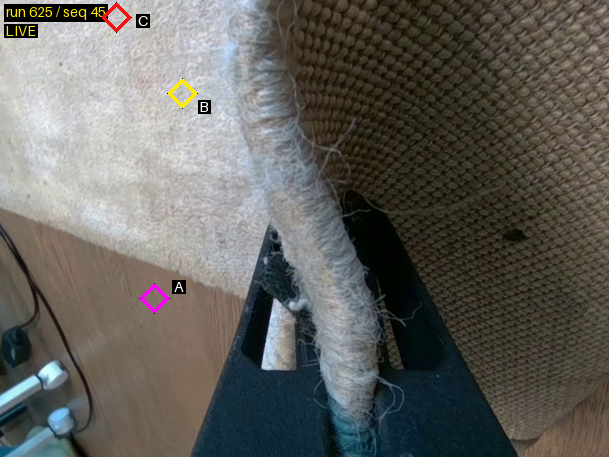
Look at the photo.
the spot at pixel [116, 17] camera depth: 0.40 meters.
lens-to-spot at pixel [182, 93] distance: 0.39 meters.
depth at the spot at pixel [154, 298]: 0.57 meters.
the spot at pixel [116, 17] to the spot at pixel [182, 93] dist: 0.09 meters.
